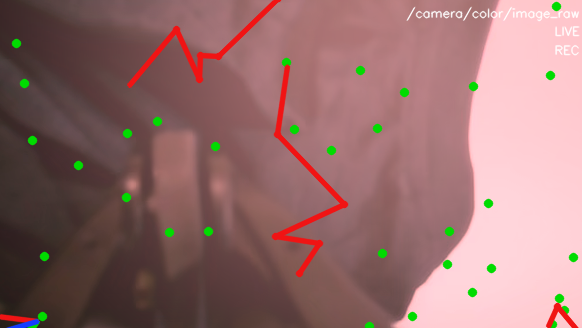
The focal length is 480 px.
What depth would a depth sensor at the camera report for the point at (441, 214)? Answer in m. 0.170 metres.
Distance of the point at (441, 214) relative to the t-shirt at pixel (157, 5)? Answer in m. 0.110 metres.
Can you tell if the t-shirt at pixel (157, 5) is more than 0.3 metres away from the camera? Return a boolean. False
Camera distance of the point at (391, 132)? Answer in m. 0.168 metres.
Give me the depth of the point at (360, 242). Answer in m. 0.158 metres.
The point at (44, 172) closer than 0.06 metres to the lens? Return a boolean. False
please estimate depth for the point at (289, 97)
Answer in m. 0.152 metres.
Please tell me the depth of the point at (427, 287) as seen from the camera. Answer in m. 0.174 metres.
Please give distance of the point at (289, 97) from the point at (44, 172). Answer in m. 0.075 metres.
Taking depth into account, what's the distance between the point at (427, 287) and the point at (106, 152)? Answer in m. 0.116 metres.
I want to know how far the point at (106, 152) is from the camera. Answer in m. 0.132 metres.
